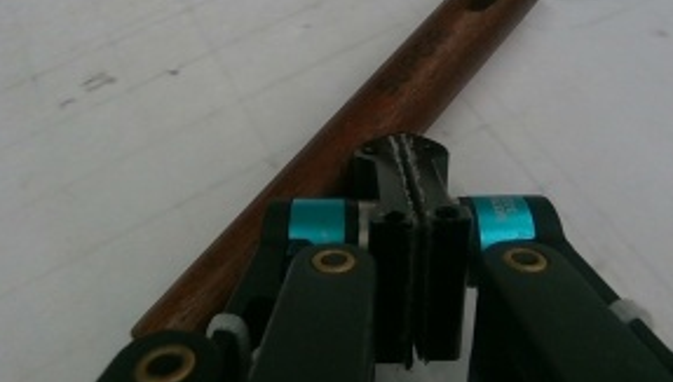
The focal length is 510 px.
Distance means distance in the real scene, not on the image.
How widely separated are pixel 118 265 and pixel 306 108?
0.06 metres

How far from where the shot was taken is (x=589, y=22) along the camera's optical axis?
132 millimetres

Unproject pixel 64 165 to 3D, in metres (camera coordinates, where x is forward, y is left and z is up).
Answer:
(0.127, 0.067, 0.007)

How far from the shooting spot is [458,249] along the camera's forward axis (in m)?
0.07

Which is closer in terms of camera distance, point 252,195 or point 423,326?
point 423,326

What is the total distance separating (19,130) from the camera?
0.13m

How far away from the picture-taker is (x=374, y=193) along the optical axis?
0.287ft

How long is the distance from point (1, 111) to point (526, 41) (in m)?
0.14

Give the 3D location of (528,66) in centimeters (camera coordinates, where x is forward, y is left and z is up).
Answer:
(12.8, -4.9, 3.2)

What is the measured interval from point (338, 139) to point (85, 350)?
0.220ft

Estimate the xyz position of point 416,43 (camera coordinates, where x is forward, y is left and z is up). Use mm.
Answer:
(106, -17, 31)

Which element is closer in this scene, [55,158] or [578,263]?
[578,263]

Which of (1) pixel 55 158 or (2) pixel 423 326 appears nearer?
(2) pixel 423 326

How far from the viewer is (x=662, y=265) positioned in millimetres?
103

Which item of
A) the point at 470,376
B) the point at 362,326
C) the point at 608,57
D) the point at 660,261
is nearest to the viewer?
the point at 362,326

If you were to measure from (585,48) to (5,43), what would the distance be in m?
0.16

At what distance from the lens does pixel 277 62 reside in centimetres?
13.5

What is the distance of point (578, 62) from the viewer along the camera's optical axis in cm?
12.7

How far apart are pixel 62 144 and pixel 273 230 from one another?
8.2 centimetres

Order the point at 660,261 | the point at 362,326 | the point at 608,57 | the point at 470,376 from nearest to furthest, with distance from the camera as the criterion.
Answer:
the point at 362,326
the point at 470,376
the point at 660,261
the point at 608,57

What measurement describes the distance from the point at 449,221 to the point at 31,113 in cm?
11.8

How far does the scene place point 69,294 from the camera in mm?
112

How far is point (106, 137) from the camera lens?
12.9 centimetres
